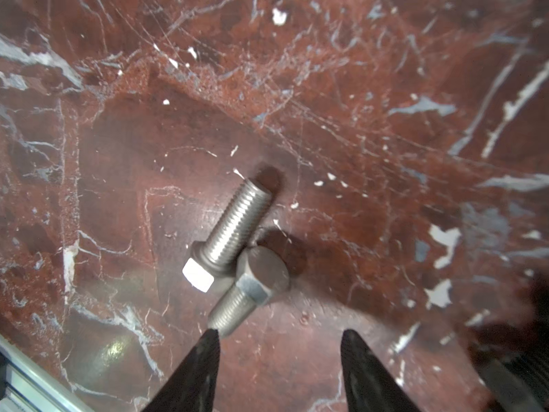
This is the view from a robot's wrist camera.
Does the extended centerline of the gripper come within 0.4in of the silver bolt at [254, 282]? nope
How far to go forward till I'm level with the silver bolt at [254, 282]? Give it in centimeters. The silver bolt at [254, 282]: 0.9cm.
